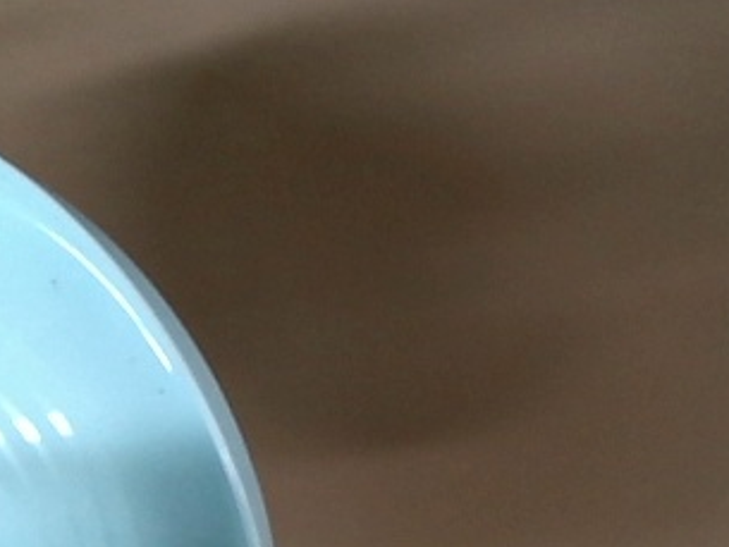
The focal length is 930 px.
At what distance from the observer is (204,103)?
1.282ft

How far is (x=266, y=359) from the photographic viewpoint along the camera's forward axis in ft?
1.425

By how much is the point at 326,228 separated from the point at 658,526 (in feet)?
0.717

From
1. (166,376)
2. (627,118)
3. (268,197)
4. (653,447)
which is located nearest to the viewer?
(166,376)

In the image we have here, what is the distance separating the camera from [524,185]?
1.280 ft

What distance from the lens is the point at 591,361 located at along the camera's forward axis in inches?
16.47

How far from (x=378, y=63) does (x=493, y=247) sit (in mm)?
93

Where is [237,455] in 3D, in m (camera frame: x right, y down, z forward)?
(-0.021, 0.031, 0.154)

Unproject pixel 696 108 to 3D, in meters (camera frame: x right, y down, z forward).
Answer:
(0.132, -0.065, 0.371)

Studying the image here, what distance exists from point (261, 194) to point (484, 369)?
5.05 inches

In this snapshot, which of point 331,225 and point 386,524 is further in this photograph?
point 386,524

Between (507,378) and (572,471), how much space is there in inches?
2.34

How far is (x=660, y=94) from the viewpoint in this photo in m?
0.371

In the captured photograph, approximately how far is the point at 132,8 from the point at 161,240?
3.99 inches

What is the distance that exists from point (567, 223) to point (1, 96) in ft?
0.819

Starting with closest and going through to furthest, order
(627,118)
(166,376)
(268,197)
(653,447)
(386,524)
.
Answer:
(166,376)
(627,118)
(268,197)
(653,447)
(386,524)

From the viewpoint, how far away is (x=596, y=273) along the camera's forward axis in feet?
1.318

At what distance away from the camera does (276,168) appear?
1.307 ft

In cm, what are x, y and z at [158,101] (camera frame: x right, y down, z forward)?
(-8.7, -7.3, 39.2)

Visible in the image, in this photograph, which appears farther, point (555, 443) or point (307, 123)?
point (555, 443)

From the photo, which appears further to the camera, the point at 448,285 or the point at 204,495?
the point at 448,285

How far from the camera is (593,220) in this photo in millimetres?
393

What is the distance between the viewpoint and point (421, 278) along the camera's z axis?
41.1 centimetres
